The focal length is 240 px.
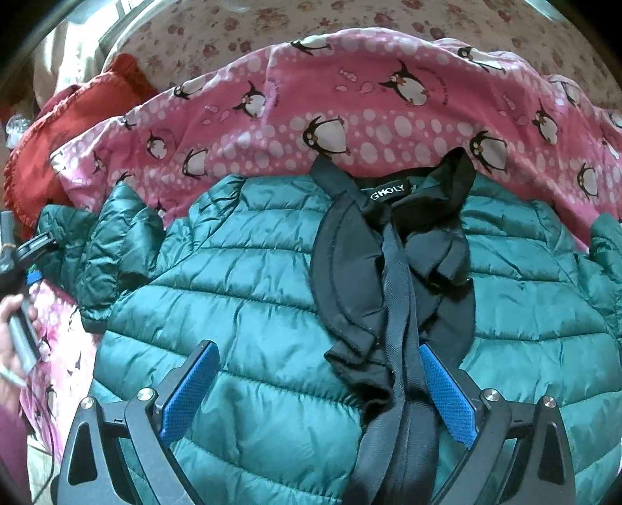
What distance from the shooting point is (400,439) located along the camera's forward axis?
83 mm

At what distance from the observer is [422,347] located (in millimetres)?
103

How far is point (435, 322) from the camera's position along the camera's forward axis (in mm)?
122

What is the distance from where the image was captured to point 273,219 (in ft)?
0.685

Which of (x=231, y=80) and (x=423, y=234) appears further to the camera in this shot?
(x=231, y=80)

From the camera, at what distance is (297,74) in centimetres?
20.3

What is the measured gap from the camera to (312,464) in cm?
8.3

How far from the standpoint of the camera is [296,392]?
0.110 metres

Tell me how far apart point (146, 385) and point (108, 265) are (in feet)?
0.429

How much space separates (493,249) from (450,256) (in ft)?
0.185

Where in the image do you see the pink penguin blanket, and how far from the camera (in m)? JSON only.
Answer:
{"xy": [350, 117], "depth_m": 0.221}

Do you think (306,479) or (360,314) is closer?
(306,479)

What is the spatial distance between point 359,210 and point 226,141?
0.667 ft

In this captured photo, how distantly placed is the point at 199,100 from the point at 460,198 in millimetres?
345

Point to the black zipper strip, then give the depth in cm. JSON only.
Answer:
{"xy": [397, 350], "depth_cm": 11.0}

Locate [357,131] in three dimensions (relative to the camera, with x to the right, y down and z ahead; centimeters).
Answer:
(4.8, -15.9, 22.7)

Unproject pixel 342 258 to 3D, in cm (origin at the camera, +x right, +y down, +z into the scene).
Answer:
(2.0, -1.2, 16.8)

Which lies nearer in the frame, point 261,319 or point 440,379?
point 440,379

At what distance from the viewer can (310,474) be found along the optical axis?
0.080 metres

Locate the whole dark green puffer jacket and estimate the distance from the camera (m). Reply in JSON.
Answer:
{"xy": [272, 295], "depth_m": 0.156}
